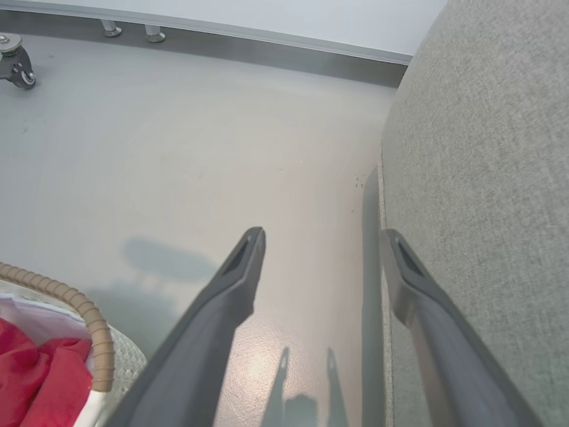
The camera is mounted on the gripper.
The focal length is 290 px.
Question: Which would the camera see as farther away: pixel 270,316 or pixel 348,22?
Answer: Pixel 348,22.

